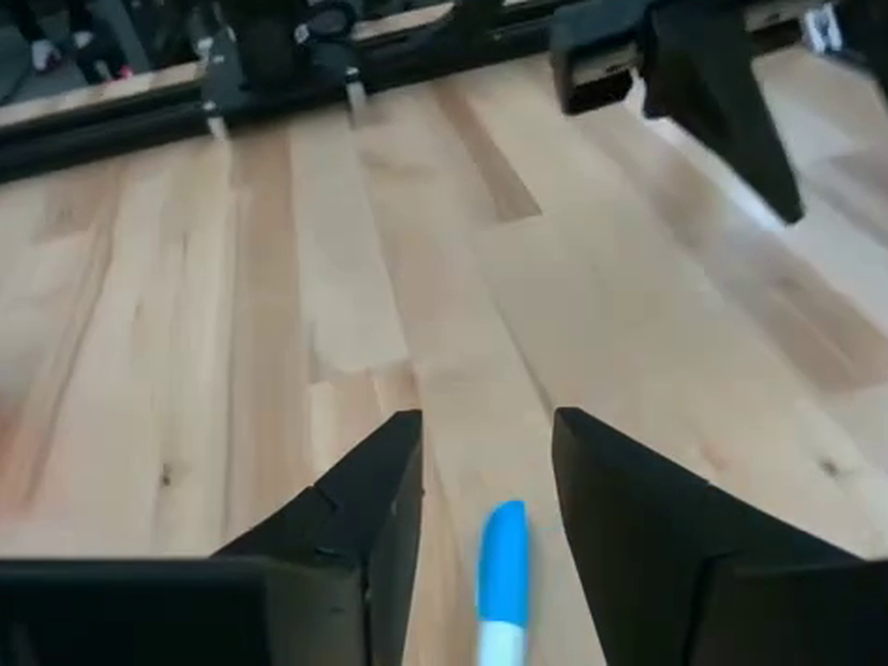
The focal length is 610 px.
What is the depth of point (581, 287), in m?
0.274
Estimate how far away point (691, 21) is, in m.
0.209
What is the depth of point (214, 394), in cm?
26.0
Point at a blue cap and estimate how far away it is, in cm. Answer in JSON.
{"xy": [504, 561], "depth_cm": 17.6}
